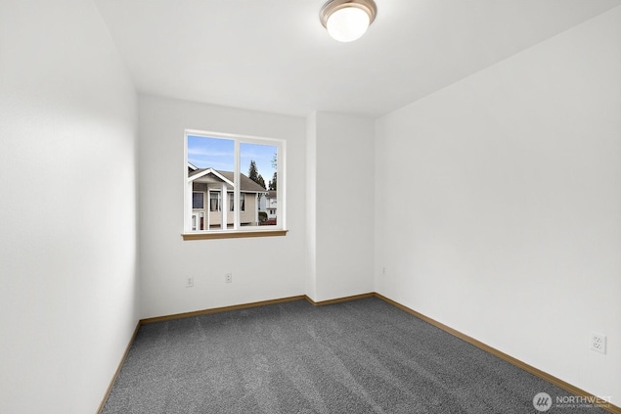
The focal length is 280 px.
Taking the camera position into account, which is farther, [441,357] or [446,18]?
[441,357]

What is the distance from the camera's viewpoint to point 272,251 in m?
3.67

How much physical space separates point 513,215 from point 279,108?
266 centimetres

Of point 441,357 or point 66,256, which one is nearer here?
point 66,256

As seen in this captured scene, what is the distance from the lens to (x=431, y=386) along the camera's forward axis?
6.56 feet

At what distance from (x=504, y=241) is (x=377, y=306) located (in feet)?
5.57

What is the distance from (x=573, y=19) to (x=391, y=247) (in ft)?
8.52

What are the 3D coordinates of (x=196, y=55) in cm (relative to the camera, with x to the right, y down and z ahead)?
(-91, -121, 225)

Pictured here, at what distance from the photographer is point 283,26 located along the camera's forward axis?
1908 millimetres

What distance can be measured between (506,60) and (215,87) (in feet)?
8.59

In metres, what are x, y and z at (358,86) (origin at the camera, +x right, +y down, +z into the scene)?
(0.49, -1.22, 2.87)

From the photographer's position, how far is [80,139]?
4.73 ft

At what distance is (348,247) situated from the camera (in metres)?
3.78

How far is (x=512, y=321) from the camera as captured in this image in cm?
230

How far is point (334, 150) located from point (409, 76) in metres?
1.29

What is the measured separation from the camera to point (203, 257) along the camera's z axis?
3.32 metres

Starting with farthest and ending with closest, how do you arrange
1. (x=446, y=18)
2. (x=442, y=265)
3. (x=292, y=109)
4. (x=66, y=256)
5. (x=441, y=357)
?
(x=292, y=109)
(x=442, y=265)
(x=441, y=357)
(x=446, y=18)
(x=66, y=256)

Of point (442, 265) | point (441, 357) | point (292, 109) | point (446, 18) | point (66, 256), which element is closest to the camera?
point (66, 256)

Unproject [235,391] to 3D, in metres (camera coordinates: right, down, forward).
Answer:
(-0.52, 1.27, 1.94)

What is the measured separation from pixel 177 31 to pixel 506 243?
299cm

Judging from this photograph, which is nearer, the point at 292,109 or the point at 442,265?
the point at 442,265

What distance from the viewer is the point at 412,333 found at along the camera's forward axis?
2.82 m

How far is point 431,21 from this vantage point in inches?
73.1
